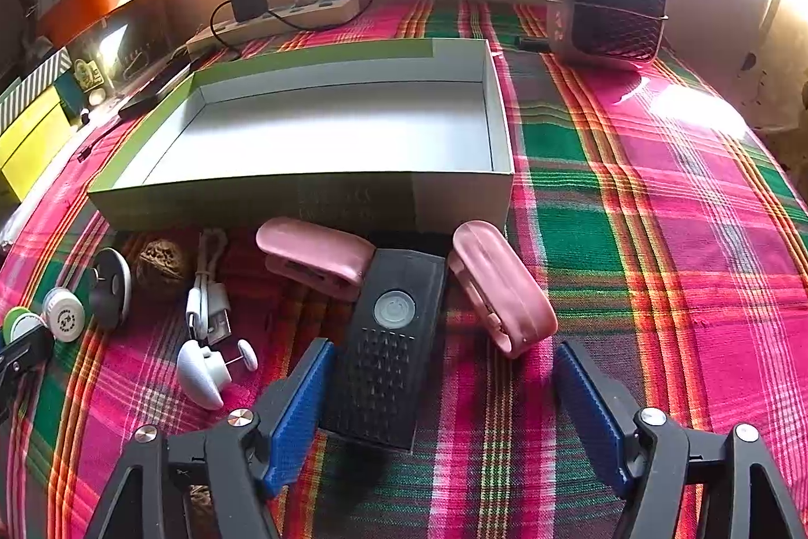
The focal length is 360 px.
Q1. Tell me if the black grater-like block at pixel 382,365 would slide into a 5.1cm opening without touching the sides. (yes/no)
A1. yes

